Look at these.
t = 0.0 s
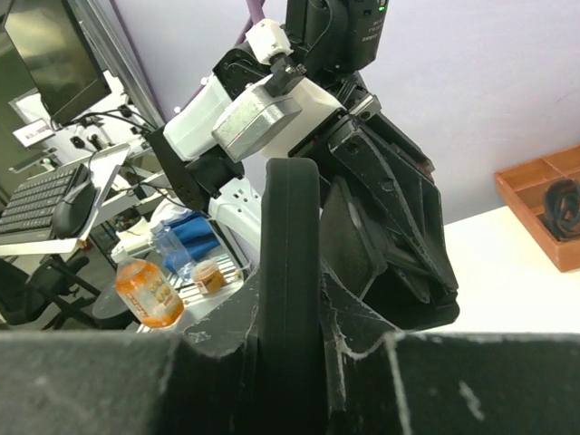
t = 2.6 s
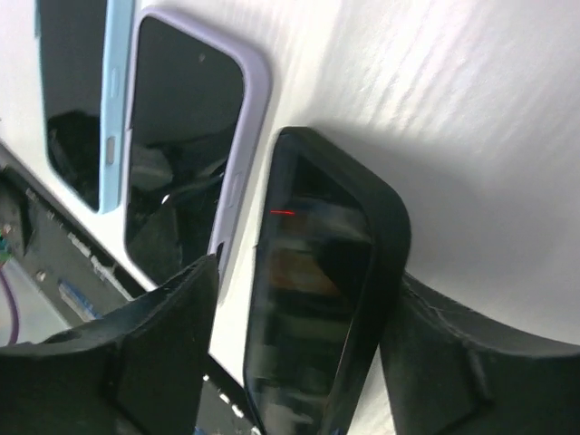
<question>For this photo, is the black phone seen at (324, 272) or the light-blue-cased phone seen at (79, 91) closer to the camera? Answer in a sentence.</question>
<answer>Of the black phone seen at (324, 272) and the light-blue-cased phone seen at (79, 91), the lower depth value goes to the black phone.</answer>
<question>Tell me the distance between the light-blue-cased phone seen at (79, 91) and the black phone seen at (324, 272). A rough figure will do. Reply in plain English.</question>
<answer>Straight-line distance, the light-blue-cased phone seen at (79, 91) to the black phone seen at (324, 272): 0.18 m.</answer>
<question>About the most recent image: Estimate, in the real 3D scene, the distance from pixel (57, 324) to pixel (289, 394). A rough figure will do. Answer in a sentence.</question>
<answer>The real-world distance between pixel (57, 324) and pixel (289, 394) is approximately 0.33 m.</answer>
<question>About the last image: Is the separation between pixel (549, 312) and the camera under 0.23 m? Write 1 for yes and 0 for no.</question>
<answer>1</answer>
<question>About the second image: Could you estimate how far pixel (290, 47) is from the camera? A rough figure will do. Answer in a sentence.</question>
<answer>Measured from the camera, pixel (290, 47) is 0.14 m away.</answer>
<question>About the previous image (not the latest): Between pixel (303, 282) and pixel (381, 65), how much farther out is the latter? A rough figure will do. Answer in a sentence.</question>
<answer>Along the depth axis, pixel (381, 65) lies beyond pixel (303, 282) by 0.60 m.</answer>
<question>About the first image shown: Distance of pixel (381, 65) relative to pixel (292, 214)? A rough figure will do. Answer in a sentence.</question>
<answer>The distance of pixel (292, 214) from pixel (381, 65) is about 0.67 m.</answer>
